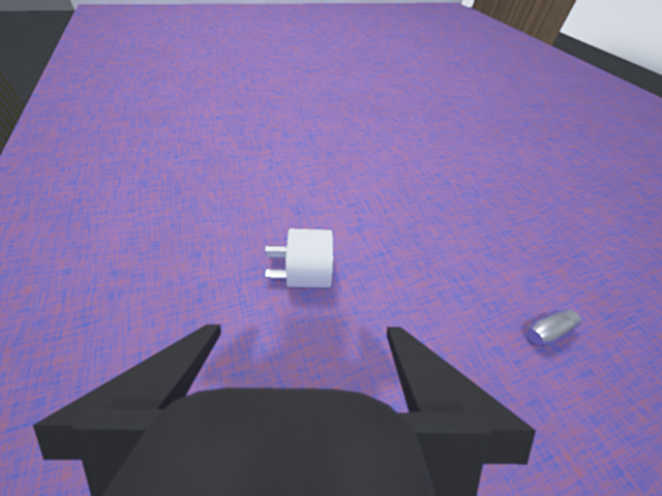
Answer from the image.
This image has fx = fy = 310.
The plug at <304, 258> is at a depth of 24.0 cm.
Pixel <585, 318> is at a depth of 26.8 cm.
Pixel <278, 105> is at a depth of 47.3 cm.
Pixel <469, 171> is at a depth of 39.8 cm.
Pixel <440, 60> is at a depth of 64.9 cm.
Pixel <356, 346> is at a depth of 23.7 cm.
